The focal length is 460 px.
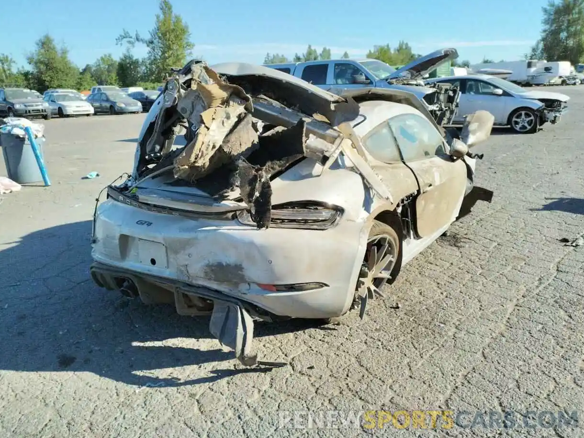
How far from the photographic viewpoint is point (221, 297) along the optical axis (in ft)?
9.39

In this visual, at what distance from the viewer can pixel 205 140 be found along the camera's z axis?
280cm

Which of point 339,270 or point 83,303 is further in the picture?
point 83,303

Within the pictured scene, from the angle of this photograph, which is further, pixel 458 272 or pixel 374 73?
pixel 374 73

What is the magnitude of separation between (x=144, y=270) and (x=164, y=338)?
575 millimetres

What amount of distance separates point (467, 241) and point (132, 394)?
374 centimetres

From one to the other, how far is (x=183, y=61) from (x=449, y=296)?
139 ft

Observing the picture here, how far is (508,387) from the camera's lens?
2720 mm

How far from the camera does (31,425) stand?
8.25 ft

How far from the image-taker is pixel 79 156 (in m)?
11.6

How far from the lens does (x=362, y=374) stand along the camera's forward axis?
2.88 meters

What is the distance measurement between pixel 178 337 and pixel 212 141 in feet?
4.79

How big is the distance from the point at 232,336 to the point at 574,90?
127ft

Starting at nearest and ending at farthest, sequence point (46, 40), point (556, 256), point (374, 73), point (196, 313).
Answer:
point (196, 313) → point (556, 256) → point (374, 73) → point (46, 40)

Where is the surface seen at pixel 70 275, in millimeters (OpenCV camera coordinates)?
(-2105, 537, 4372)

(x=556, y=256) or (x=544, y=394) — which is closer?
(x=544, y=394)

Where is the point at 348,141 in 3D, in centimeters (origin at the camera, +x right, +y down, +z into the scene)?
(41, -56, 335)

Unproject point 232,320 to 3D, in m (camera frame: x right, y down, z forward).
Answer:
(-0.36, 0.61, 2.80)

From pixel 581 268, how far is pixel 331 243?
280 centimetres

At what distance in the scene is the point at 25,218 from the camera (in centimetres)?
636

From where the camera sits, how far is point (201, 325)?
349 cm

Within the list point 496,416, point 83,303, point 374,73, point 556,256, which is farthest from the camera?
point 374,73

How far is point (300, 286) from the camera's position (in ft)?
9.26
